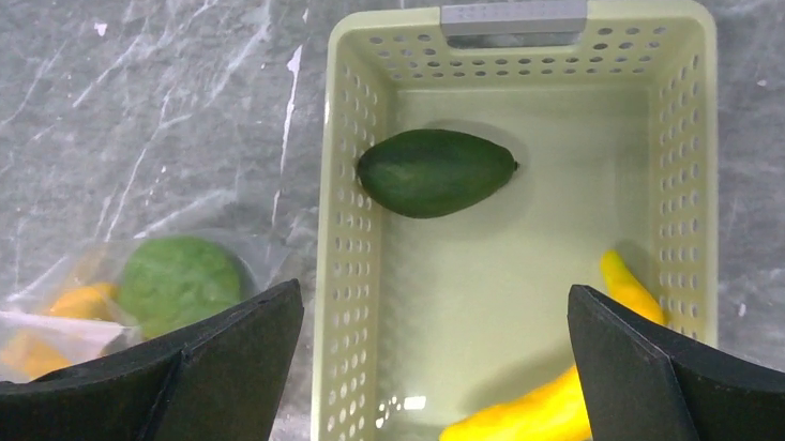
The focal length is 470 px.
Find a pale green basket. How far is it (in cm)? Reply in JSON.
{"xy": [355, 260], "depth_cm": 29.8}
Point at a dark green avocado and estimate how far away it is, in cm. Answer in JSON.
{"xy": [435, 172], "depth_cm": 28.0}
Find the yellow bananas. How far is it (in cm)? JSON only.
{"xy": [547, 410], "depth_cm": 25.4}
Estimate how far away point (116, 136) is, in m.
0.377
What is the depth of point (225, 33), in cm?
36.8
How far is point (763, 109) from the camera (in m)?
0.310
